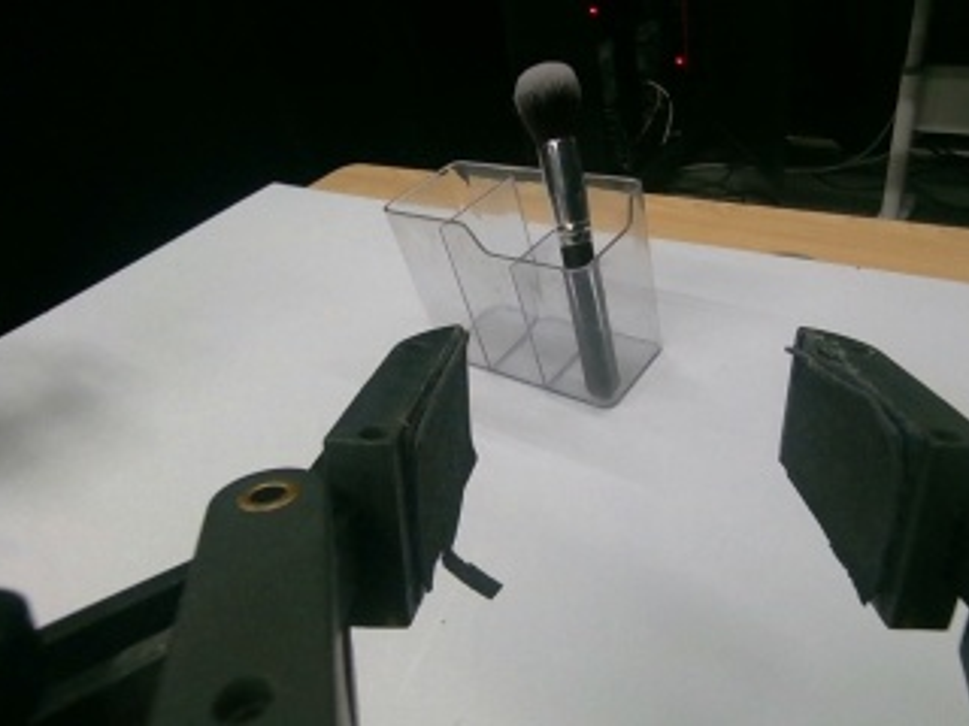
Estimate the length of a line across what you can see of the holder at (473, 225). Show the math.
Actual size ≈ 13.6 cm
Opposite edges: (409, 271), (656, 297)
Apparent size = √((656 - 409)² + (297 - 271)²) = 248 px
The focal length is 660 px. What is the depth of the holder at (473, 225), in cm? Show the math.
Depth = focal length · actual size / apparent size = 660 · 13.6 / 248 = 36.2 cm
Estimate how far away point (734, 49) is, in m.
1.680
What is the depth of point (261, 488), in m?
0.071
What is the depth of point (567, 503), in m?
0.301
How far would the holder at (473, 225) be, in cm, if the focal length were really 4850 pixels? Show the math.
Depth = focal length · actual size / apparent size = 4850 · 13.6 / 248 = 266.0 cm
